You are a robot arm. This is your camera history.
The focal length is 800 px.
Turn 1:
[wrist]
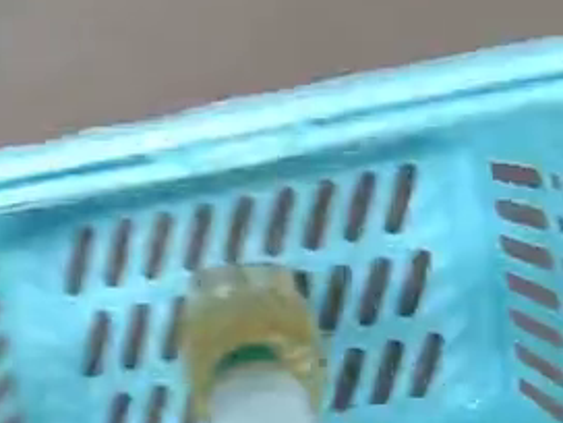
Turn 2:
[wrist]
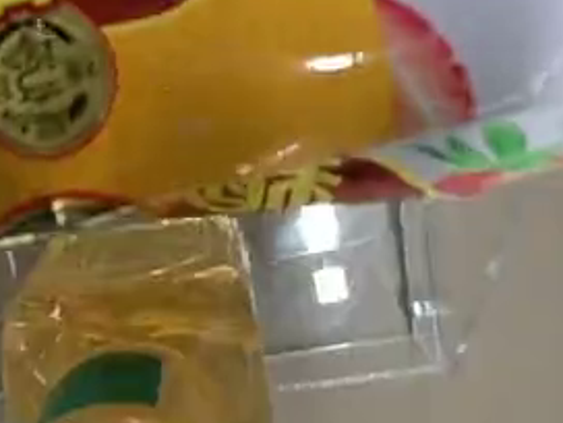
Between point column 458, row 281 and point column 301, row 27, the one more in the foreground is point column 301, row 27.
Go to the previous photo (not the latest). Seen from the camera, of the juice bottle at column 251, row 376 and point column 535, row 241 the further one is point column 535, row 241.
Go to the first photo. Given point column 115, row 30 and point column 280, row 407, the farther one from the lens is point column 115, row 30.
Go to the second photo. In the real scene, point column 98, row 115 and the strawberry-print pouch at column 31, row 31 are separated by 0.5 inches, point to point.
